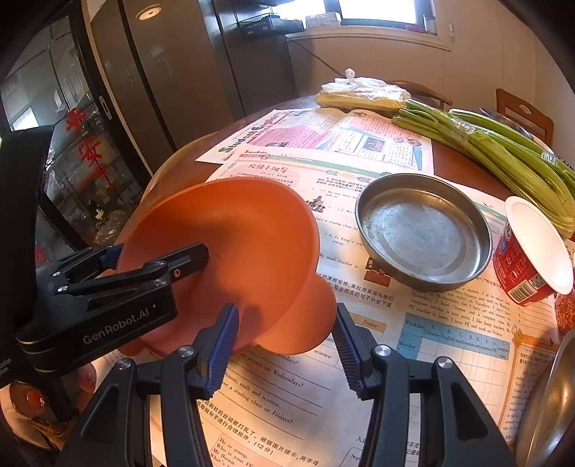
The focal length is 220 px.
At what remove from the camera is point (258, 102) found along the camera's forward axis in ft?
2.717

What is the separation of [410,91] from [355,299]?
1249 mm

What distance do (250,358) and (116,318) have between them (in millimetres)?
96

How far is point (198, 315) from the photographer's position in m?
0.145

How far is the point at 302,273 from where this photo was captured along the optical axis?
0.129m

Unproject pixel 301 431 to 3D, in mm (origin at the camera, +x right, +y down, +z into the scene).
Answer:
(10, 111, 102)

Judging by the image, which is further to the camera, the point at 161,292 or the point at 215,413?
the point at 215,413

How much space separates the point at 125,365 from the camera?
0.060 meters

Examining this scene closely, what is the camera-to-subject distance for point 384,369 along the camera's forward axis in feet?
0.217

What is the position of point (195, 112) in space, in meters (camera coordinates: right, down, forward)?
(-0.392, -0.608, 0.767)

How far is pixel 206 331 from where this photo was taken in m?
0.091

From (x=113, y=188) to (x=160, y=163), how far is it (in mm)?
479

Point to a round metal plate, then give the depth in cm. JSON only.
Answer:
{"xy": [424, 230], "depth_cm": 17.8}

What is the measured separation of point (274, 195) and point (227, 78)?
795mm

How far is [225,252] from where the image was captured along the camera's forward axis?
0.559 feet

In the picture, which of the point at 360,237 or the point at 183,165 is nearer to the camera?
the point at 360,237

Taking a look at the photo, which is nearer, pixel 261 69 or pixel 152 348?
pixel 152 348

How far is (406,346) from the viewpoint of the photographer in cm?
12.2
